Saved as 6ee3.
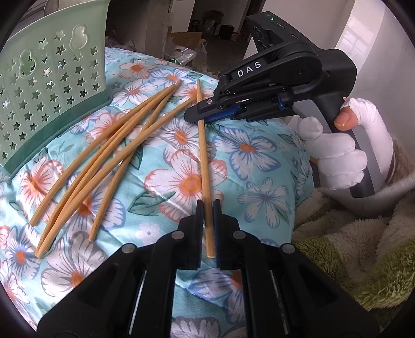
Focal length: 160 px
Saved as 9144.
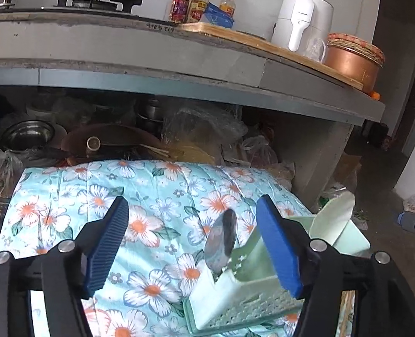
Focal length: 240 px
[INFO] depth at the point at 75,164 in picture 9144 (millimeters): 421
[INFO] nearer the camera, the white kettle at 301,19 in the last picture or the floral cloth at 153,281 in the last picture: floral cloth
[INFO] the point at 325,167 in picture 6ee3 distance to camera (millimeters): 121
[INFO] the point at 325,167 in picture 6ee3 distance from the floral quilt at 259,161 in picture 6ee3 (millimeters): 70
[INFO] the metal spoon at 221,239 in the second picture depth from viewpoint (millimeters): 166
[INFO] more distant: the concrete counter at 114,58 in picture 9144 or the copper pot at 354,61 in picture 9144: copper pot
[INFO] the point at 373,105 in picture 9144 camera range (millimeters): 634
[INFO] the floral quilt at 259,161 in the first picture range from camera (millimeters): 164
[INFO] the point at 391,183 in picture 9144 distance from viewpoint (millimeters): 2365
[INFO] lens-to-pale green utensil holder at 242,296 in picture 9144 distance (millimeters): 176
